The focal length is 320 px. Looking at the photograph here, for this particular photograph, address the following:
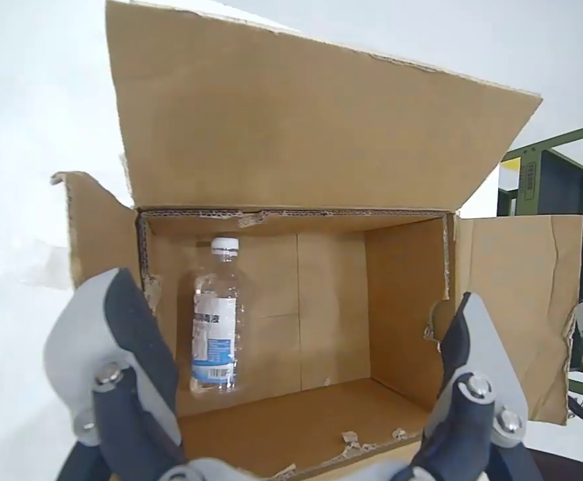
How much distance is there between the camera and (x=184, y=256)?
377 mm

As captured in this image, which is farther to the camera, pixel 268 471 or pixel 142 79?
pixel 268 471

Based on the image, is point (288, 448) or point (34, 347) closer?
point (288, 448)

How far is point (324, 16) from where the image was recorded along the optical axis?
1217mm

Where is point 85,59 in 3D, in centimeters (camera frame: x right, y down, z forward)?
(-22.7, -20.0, 36.5)

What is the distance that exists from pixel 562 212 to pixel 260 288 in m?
1.069

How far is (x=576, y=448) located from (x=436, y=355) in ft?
7.852

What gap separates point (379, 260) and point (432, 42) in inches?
54.21

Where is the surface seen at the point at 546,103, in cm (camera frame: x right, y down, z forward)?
(137.0, -74.3, 168.6)

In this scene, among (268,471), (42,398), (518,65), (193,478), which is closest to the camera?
(193,478)

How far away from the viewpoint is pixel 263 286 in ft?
1.375

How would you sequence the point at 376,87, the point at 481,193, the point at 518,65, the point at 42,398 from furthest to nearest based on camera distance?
the point at 518,65 → the point at 481,193 → the point at 42,398 → the point at 376,87

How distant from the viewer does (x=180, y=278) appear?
0.374 m

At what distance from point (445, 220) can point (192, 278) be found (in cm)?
29.4

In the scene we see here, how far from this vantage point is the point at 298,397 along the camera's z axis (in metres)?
0.405

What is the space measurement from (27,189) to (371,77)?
356 mm

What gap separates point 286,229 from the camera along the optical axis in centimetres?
37.4

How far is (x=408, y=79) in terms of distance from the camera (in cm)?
20.3

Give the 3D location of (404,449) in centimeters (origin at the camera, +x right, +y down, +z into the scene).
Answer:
(11.0, 20.3, 28.1)

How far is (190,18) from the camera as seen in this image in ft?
0.496

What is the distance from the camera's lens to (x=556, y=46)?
175.3 cm

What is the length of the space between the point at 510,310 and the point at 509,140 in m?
0.178
